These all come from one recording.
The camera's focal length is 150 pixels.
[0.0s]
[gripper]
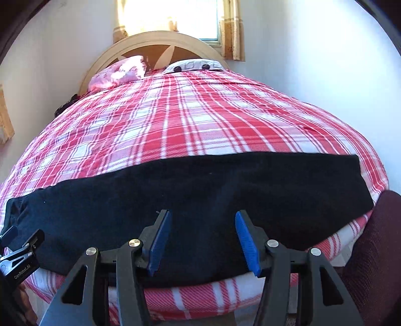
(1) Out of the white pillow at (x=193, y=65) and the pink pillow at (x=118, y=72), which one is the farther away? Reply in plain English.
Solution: Of the white pillow at (x=193, y=65) and the pink pillow at (x=118, y=72), the one with the larger depth is the white pillow.
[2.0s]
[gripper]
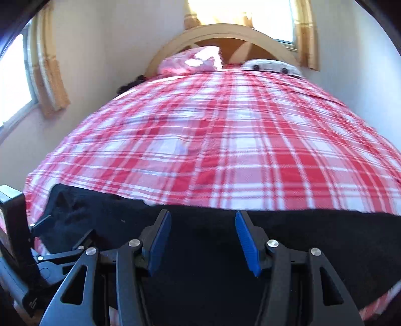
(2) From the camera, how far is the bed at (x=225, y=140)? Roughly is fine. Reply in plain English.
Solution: The distance between the lens and the bed at (x=225, y=140) is 307 millimeters.
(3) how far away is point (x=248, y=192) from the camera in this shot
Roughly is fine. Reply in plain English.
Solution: Point (x=248, y=192) appears at a camera distance of 190 millimeters.
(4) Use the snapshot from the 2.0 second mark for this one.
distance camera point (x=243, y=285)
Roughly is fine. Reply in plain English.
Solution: Point (x=243, y=285) lies at roughly 101 millimeters from the camera.
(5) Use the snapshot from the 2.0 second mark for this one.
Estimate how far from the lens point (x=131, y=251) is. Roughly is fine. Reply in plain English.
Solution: From the lens, point (x=131, y=251) is about 64 millimeters away.
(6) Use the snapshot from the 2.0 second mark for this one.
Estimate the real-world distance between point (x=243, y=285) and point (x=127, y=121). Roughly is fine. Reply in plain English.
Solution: The real-world distance between point (x=243, y=285) and point (x=127, y=121) is approximately 528 millimeters.
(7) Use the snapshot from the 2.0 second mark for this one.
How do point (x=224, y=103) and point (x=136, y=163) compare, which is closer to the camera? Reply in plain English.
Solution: From the camera's viewpoint, the closer of point (x=224, y=103) and point (x=136, y=163) is point (x=136, y=163).
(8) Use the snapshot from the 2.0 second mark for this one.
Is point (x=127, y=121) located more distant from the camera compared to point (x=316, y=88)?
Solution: No
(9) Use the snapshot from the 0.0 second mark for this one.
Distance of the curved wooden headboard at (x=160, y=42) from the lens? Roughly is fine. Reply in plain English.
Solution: From the lens, the curved wooden headboard at (x=160, y=42) is about 1217 millimeters away.
